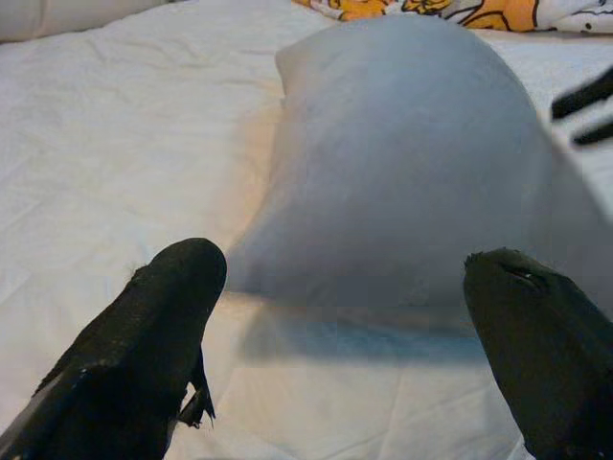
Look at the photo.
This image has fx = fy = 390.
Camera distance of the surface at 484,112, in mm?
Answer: I'd say 269 mm.
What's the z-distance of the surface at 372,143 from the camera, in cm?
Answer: Close to 23.7 cm.
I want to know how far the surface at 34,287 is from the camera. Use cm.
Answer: 36.2 cm.
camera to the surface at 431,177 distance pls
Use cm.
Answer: Roughly 22.6 cm from the viewpoint.
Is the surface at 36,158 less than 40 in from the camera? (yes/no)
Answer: yes
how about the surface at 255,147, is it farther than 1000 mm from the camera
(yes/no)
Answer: no
